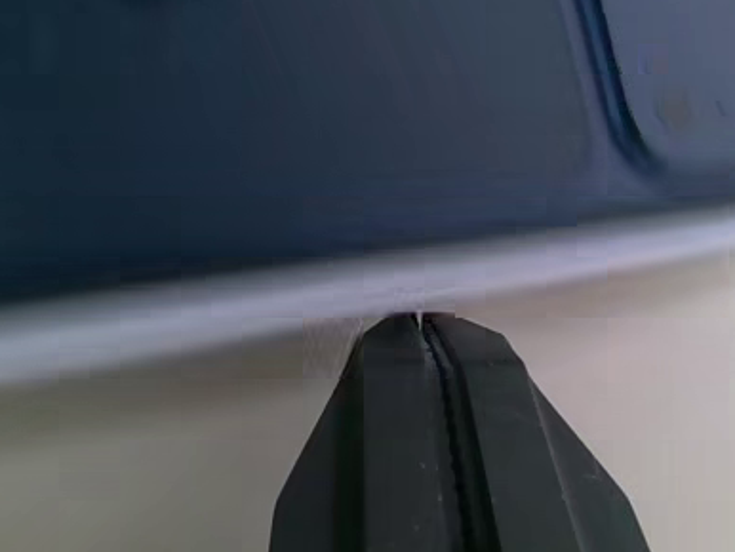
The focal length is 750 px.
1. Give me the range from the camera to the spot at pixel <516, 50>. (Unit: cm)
10.9cm.
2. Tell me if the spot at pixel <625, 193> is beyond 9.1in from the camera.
No.
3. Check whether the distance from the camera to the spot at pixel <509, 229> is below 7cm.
No.
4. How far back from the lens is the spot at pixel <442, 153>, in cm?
10.1cm.
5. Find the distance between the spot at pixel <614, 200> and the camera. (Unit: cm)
11.3cm.
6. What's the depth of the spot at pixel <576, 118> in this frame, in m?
0.111m.
